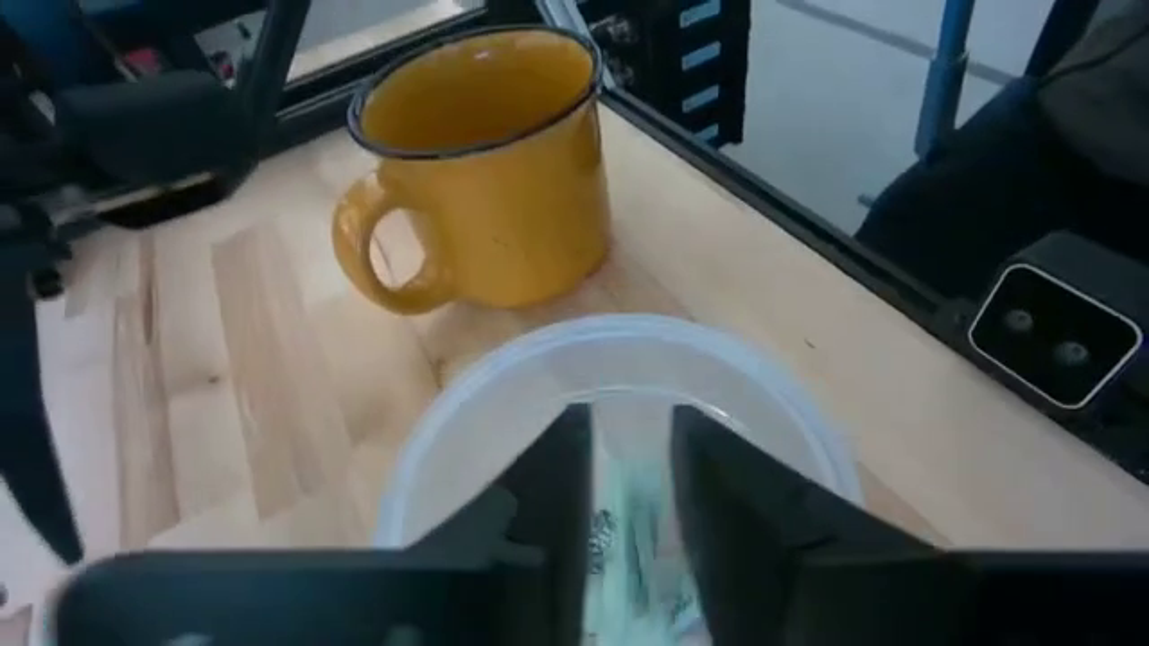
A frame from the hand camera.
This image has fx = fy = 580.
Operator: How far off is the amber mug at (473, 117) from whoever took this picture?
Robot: ~28.6 centimetres
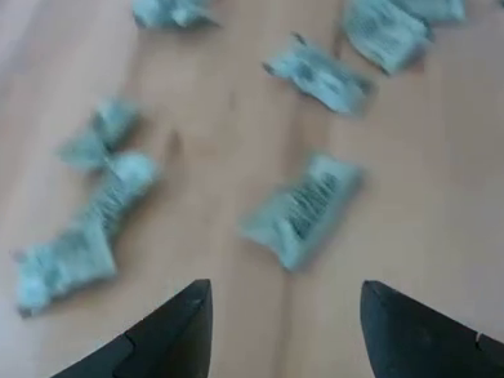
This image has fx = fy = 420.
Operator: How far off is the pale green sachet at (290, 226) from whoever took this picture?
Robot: ~17.8 centimetres
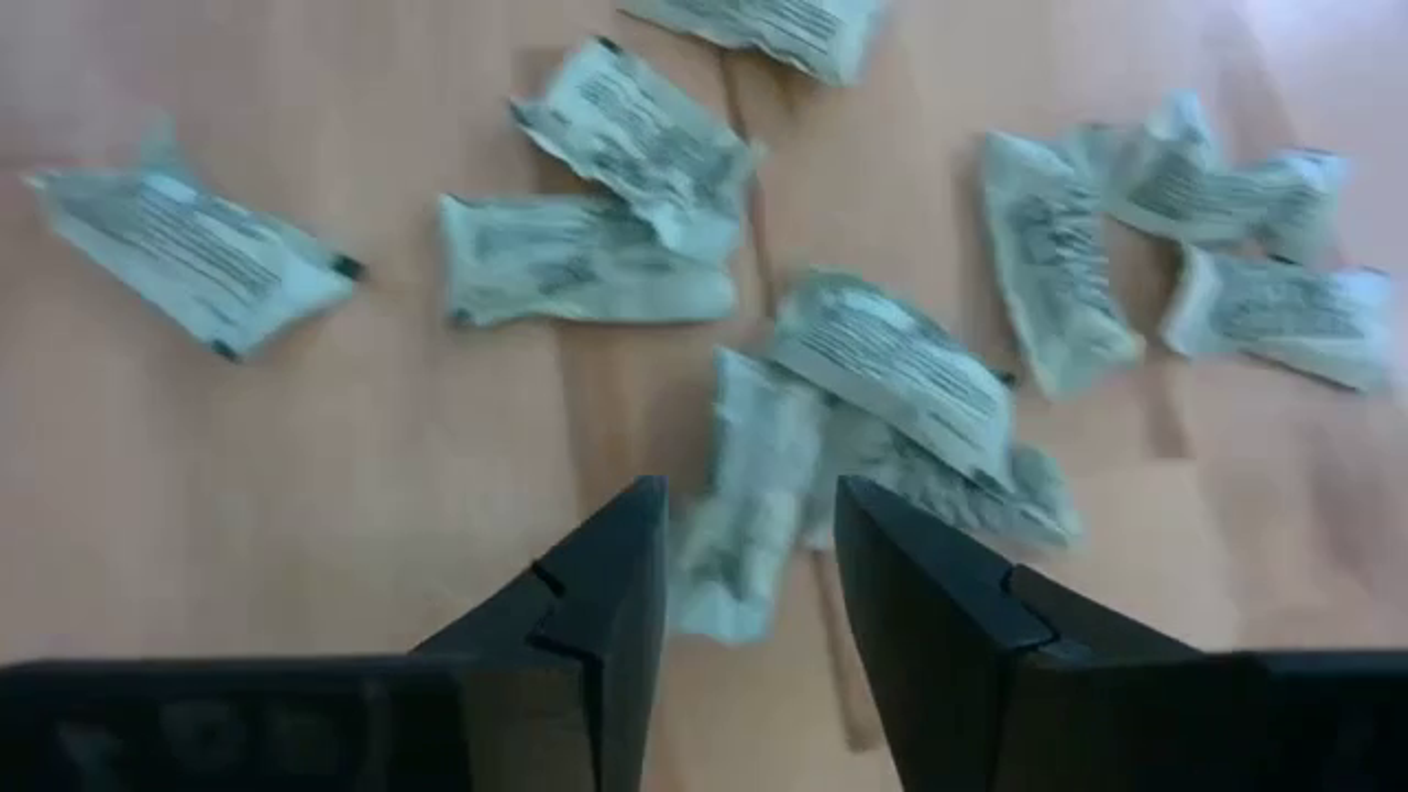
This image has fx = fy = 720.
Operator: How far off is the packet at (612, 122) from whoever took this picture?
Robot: ~14.8 centimetres
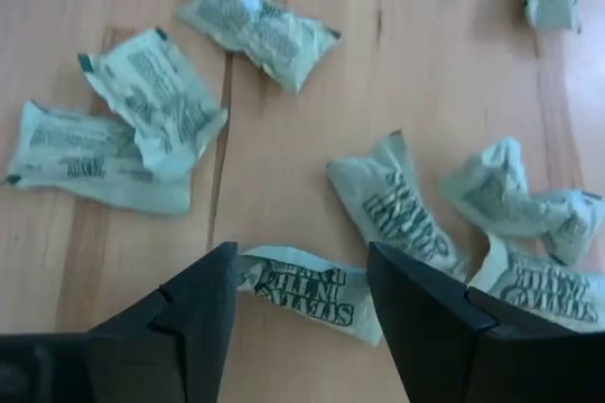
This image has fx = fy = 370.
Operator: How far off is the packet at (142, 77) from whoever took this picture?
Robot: ~12.1 centimetres
